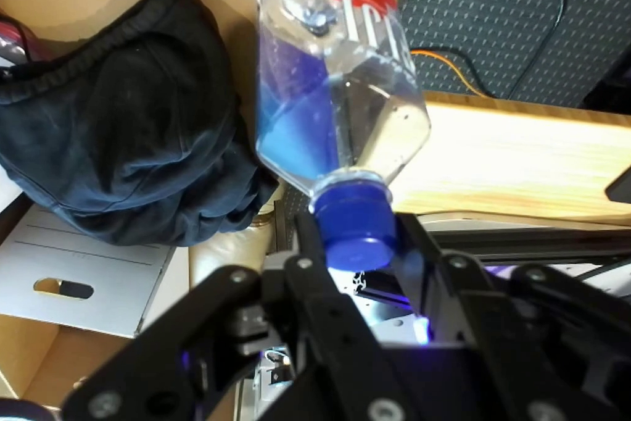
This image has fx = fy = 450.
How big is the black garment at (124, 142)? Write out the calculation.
Actual size ~ 33.0 cm
Opposite edges: (85, 41), (163, 244)
Size in pixels = sqrt((163 - 85)**2 + (244 - 41)**2) = 217 px
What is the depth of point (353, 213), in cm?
16.1
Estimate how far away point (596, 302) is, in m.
0.108
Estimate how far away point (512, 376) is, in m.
0.077
